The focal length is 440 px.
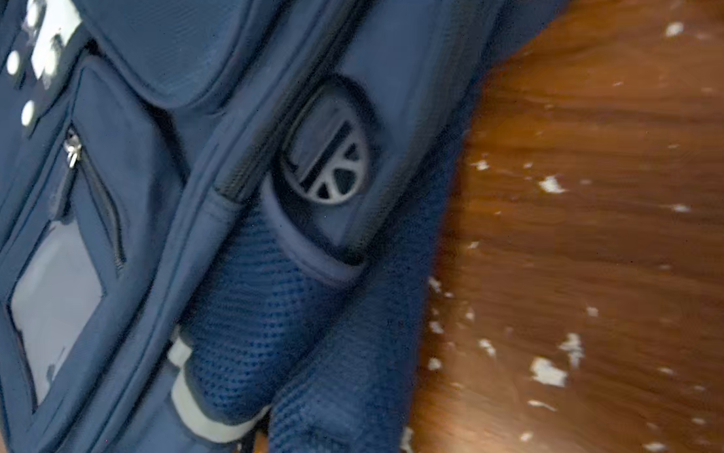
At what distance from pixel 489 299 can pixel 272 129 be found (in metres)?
0.092

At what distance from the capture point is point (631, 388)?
5.44 inches

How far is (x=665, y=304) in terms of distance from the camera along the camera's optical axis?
0.446 feet

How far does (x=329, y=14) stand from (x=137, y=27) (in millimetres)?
87

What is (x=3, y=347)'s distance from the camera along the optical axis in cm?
25.7

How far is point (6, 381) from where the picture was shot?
0.804ft

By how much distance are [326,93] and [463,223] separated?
67 millimetres

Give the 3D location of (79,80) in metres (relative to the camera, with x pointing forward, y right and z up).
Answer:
(0.204, -0.140, 0.068)

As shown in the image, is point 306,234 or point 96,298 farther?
point 96,298

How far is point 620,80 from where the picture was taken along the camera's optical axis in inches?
5.77

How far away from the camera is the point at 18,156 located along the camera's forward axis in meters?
0.243

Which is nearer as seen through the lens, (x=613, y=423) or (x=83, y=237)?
(x=613, y=423)

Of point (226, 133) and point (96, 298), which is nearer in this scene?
point (226, 133)

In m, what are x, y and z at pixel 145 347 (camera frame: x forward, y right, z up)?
(0.158, -0.084, -0.044)

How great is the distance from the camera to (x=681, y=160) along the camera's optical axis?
137 millimetres

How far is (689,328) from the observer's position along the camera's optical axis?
0.435 ft

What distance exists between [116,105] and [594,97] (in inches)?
7.12

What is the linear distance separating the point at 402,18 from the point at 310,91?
3.2 cm

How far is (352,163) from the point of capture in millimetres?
132

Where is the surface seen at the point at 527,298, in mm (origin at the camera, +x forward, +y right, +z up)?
(153, 53, -22)

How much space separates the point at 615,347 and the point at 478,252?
0.048 m
